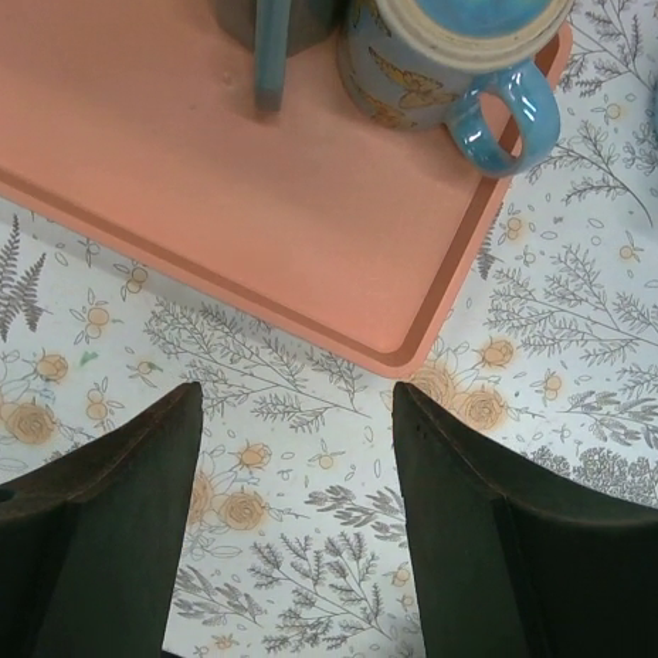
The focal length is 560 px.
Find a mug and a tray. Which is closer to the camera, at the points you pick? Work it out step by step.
Mug: pixel (428, 44), depth ≈ 21.1 cm
Tray: pixel (91, 98), depth ≈ 31.3 cm
Comparison: 21.1 < 31.3
Answer: mug
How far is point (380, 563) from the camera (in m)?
0.38
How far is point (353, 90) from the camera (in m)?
0.30
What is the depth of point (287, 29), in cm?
24.9
